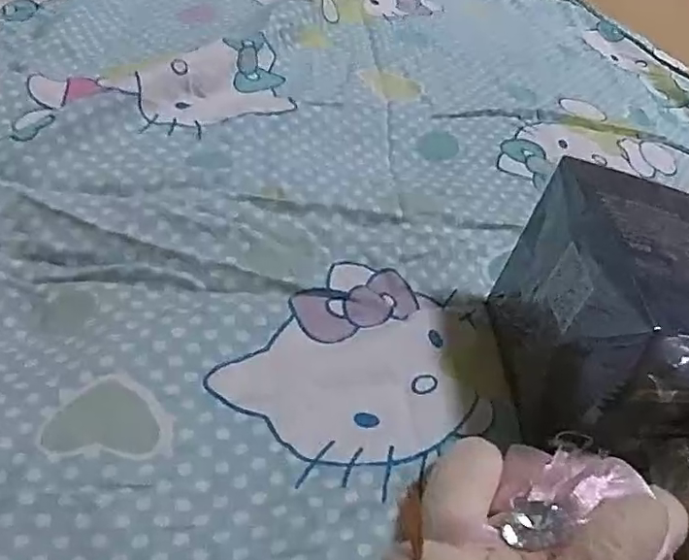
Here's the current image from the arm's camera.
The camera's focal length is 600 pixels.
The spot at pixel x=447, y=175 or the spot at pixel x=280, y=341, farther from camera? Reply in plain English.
the spot at pixel x=447, y=175

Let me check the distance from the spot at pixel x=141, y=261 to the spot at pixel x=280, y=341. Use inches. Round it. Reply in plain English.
2in

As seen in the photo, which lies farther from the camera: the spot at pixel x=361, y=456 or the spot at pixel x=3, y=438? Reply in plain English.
Looks like the spot at pixel x=361, y=456.

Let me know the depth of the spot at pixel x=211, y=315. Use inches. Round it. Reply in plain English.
It's 7in away.

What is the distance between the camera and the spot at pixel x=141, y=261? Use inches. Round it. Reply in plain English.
Around 7in.

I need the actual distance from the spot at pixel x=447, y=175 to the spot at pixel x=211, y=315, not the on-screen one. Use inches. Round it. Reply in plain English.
5in

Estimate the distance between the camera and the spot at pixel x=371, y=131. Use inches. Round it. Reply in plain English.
10in or so.

